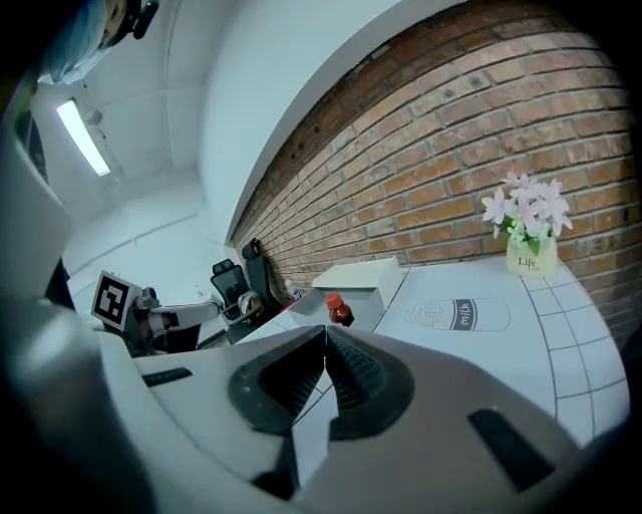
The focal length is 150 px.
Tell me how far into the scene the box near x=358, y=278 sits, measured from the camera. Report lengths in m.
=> 0.396 m
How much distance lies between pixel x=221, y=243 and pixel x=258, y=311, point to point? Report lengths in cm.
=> 187.2 cm
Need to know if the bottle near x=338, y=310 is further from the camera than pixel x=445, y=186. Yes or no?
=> no
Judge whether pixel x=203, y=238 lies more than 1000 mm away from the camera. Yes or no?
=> yes
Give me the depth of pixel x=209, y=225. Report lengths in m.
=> 2.287 m
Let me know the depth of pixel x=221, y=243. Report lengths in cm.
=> 238.4 cm
